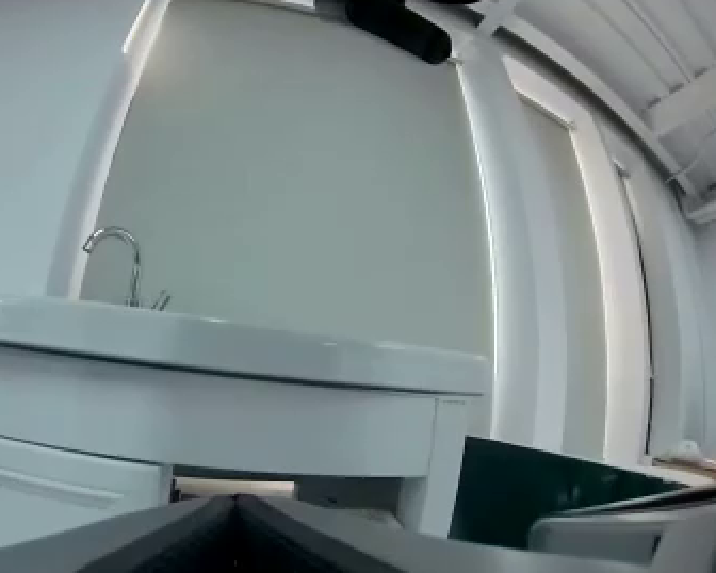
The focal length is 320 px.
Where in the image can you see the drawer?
[237,490]

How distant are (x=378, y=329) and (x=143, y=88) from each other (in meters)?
1.24

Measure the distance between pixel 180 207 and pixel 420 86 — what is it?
1.33 m

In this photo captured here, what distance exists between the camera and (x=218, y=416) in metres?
0.25

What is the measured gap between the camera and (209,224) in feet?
3.04

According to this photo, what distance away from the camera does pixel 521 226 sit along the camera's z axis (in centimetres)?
138.5

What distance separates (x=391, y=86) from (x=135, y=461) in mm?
1719

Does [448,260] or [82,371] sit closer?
[82,371]

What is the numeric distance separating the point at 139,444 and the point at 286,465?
142mm

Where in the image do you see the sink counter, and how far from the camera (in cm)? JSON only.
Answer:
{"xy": [126, 354], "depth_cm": 21.4}

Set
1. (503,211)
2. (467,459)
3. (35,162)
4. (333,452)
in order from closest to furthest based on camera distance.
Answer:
(333,452) → (467,459) → (35,162) → (503,211)

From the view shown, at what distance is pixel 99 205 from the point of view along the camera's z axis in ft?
2.56

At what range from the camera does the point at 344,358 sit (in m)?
0.31

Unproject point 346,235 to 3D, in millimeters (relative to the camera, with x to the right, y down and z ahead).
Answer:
(-36, -174, 1133)

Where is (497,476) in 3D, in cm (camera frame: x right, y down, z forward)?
(23.0, 27.0, 45.6)

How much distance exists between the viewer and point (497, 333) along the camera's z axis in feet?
4.45

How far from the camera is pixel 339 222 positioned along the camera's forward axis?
1.14 metres

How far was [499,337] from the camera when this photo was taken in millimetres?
1348
